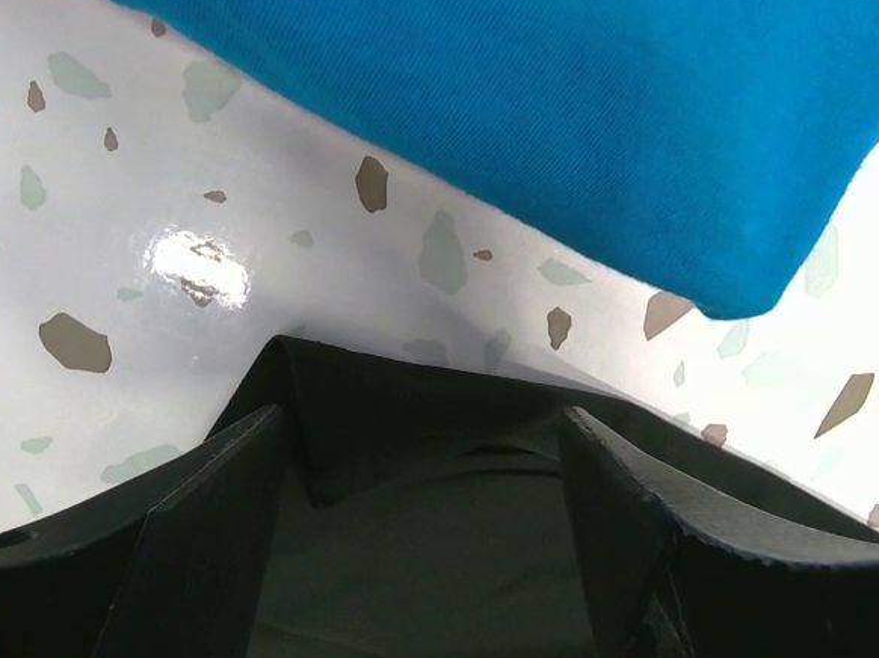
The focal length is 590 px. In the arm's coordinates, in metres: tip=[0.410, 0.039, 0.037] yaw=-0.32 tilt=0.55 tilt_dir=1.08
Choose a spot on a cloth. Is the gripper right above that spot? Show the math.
Cloth: pixel (675, 113)
Spot straight below the gripper: (418, 386)
Offset right in the image ≈ 0.034 m
Offset up in the image ≈ 0.071 m
Image right, in the arm's axes = (cos(yaw), sin(yaw)) = (cos(-0.32), sin(-0.32)) = (0.949, -0.315)
Image up, in the arm's axes = (-sin(yaw), cos(yaw)) = (0.315, 0.949)
Move = offset right × image right + offset up × image up = 0.034 × (0.949, -0.315) + 0.071 × (0.315, 0.949) = (0.055, 0.057) m
New position = tip + move = (0.410, 0.039) + (0.055, 0.057) = (0.465, 0.096) m
Length of the move = √(0.055² + 0.057²) = 0.079 m
Lined up (within 0.02 m)? 0.079 ≥ 0.02, so no
